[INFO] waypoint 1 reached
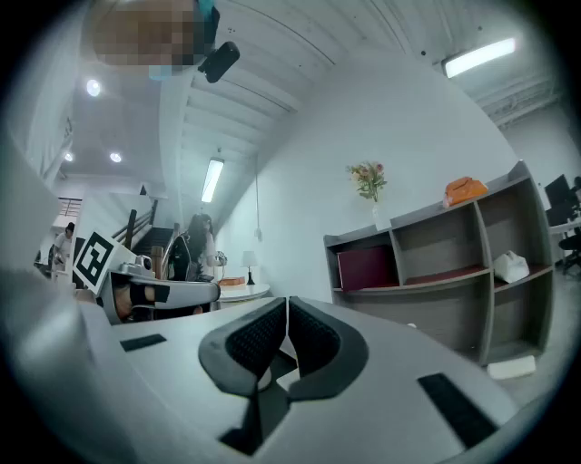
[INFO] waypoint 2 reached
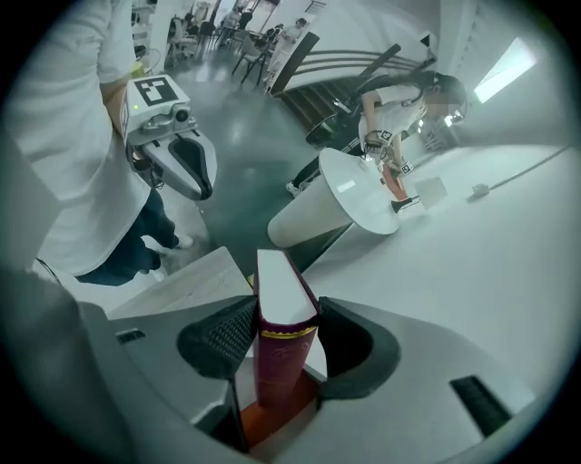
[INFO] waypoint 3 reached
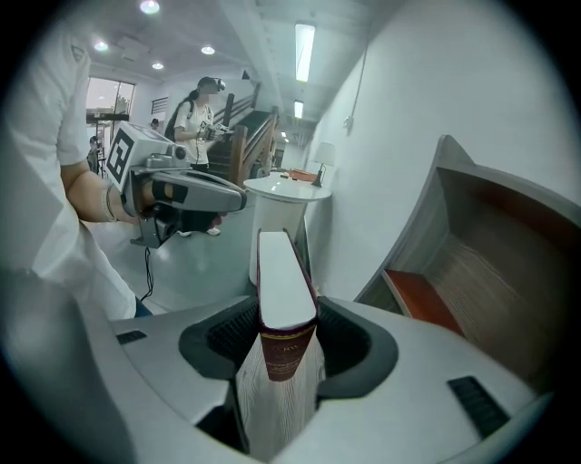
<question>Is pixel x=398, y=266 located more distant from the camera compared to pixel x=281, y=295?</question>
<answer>yes</answer>
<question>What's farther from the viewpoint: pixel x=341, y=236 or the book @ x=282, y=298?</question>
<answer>pixel x=341, y=236</answer>
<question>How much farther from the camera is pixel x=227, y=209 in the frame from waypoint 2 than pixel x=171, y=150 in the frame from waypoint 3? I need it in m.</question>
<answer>0.91</answer>
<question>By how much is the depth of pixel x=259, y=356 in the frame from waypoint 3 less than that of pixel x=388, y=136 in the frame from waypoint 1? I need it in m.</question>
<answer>0.25</answer>
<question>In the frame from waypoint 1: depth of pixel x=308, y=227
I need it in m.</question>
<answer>1.00</answer>
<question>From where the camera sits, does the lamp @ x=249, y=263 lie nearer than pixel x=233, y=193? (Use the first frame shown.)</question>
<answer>yes</answer>
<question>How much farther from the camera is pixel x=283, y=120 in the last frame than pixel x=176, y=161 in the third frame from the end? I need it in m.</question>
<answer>1.87</answer>
